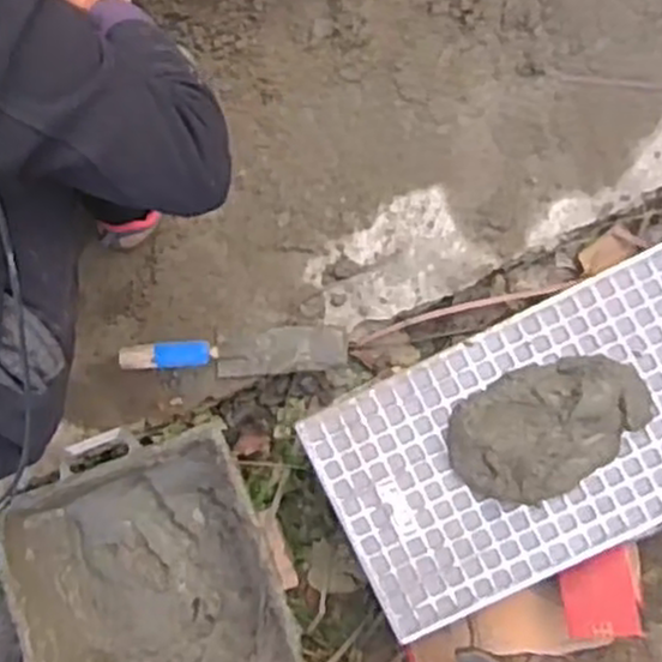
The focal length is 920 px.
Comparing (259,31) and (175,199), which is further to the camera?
(259,31)

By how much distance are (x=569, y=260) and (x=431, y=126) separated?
262 mm

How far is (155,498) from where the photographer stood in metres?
1.223

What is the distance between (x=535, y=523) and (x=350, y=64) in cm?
63.5

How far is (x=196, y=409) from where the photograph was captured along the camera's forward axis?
4.089 feet

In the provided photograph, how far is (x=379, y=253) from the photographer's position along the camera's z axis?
1242mm

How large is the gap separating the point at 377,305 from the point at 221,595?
0.440 m

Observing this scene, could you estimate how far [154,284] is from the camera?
122.8cm

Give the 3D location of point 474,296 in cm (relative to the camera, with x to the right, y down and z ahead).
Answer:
(19.3, -4.7, 126.6)

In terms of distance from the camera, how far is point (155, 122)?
0.770m

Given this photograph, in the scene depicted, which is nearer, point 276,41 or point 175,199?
point 175,199

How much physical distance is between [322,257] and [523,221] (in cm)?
27.3

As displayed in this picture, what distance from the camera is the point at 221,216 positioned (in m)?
1.230

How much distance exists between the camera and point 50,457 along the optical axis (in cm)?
120.0

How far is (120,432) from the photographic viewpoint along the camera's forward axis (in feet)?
3.848

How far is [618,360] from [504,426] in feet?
0.559

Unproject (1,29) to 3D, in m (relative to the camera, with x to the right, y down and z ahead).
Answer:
(-0.236, -0.217, 0.638)

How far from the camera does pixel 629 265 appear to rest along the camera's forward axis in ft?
3.810

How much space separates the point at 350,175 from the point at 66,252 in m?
0.499

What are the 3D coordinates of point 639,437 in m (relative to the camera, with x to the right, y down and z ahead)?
(0.372, 0.128, 1.144)
